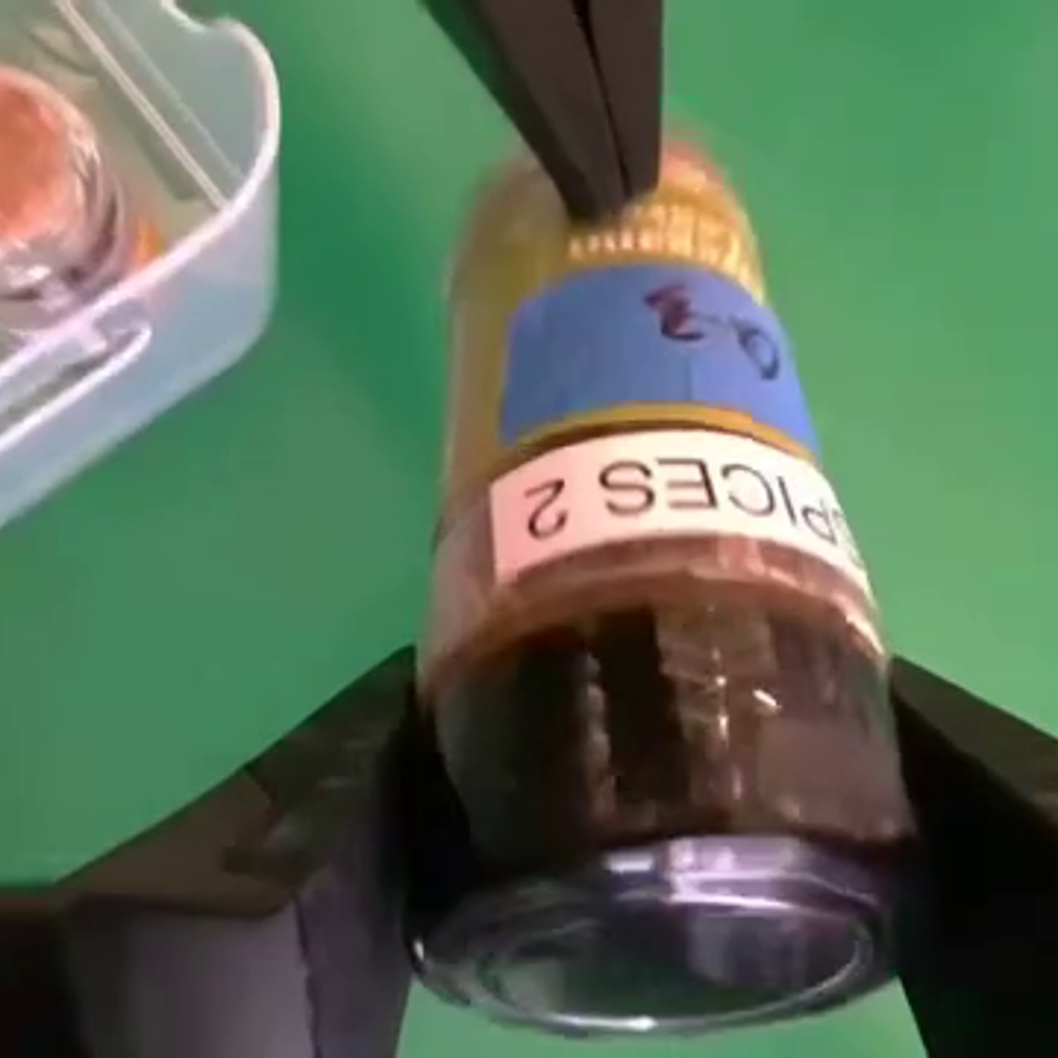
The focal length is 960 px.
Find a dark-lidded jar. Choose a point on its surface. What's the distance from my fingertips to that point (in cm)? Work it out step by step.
Where the fingertips would meet: pixel (659, 689), depth ≈ 10.9 cm
Dark-lidded jar: pixel (653, 648), depth ≈ 7.6 cm
Forward = object depth − fingertip depth = 7.6 − 10.9 = -3.3 cm
Right of the fingertips ≈ -0.4 cm
Down from the fingertips ≈ -0.9 cm
Straight-line distance = √(forward² + right² + down²) = √((-3.3)² + (-0.4)² + (-0.9)²) = 3.4 cm
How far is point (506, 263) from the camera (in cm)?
11.8
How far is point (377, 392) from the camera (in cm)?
23.5
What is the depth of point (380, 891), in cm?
6.0
